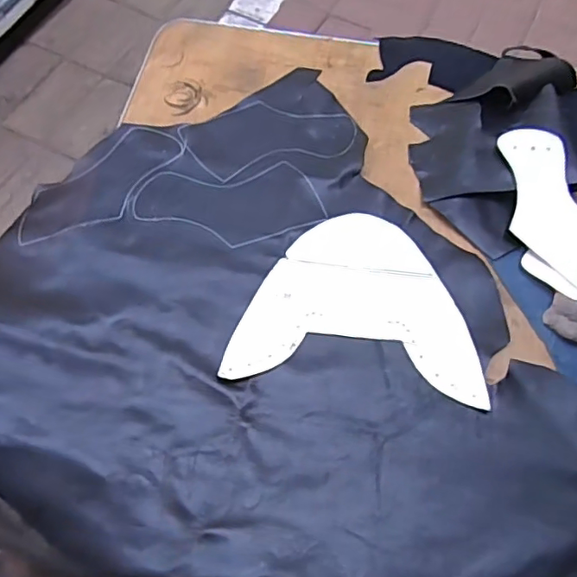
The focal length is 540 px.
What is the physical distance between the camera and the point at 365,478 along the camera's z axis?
432 mm

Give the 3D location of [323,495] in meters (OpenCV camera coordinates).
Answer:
(0.028, 0.165, 0.420)

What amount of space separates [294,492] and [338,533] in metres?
0.046

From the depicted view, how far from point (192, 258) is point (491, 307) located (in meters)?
0.294

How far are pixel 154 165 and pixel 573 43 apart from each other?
148.6 centimetres

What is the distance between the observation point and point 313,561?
39.2cm

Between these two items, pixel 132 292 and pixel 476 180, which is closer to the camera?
pixel 132 292

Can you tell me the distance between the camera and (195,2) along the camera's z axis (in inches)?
63.48

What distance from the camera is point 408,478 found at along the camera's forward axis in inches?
17.19

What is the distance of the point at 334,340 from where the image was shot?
1.630ft

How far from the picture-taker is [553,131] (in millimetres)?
603

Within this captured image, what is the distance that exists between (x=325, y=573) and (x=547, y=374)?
10.39 inches

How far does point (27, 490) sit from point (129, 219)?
0.276 m

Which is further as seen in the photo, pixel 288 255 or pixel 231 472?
pixel 288 255

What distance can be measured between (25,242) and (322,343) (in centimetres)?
31.4

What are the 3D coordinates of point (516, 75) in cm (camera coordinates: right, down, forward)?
(26.7, -24.7, 66.5)

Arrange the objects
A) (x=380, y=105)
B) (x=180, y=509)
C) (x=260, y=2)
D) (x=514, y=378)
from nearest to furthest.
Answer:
(x=180, y=509) < (x=514, y=378) < (x=380, y=105) < (x=260, y=2)

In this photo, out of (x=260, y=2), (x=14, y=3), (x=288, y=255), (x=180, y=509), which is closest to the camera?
(x=180, y=509)

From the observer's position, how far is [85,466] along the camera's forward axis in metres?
0.424

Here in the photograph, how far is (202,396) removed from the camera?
0.463m

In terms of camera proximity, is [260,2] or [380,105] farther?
[260,2]

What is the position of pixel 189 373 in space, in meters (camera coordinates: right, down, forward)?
(-0.087, 0.076, 0.473)

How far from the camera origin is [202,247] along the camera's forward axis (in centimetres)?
54.9
